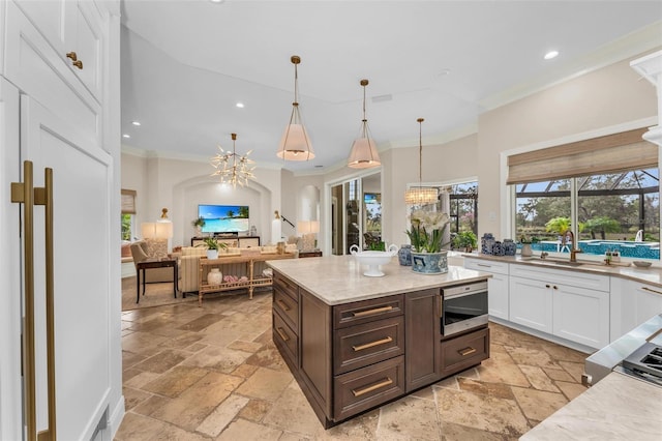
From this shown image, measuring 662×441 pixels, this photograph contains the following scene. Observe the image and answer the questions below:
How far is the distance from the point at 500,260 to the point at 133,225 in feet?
24.8

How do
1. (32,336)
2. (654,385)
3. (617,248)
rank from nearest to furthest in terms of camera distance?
1. (654,385)
2. (32,336)
3. (617,248)

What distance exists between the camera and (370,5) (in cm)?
206

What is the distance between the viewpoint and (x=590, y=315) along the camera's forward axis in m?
2.48

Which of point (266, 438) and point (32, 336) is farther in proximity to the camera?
point (266, 438)

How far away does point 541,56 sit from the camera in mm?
2789

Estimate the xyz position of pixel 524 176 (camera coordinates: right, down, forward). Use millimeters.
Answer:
(2482, -563, 3436)

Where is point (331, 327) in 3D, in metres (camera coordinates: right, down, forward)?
(0.00, 0.62, 1.56)

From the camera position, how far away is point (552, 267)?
8.88ft

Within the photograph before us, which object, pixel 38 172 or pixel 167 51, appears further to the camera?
pixel 167 51

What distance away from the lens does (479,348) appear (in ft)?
7.20

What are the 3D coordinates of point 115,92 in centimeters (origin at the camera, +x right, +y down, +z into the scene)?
(-140, -83, 174)

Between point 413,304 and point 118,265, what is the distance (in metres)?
1.95

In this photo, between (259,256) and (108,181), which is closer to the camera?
(108,181)

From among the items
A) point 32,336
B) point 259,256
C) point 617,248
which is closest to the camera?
point 32,336

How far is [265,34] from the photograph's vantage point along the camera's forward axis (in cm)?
237

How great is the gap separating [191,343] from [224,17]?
10.1 feet

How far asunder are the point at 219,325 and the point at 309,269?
175 cm

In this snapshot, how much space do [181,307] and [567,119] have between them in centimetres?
552

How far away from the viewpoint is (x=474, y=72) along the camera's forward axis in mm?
3082

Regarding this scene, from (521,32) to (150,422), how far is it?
4.22m

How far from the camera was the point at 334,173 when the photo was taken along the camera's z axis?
823 cm

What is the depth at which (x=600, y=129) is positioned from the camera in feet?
9.04
